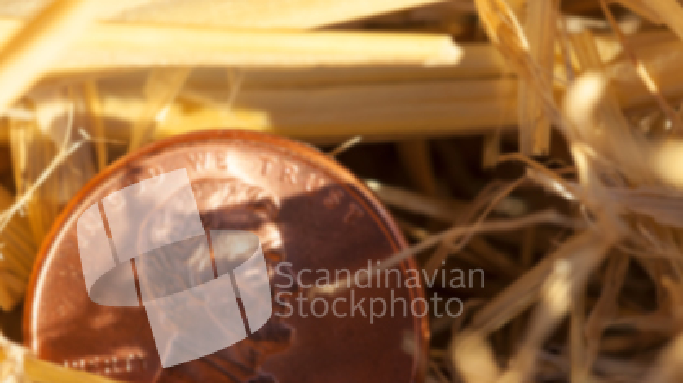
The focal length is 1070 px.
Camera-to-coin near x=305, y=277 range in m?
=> Approximately 0.051 meters.
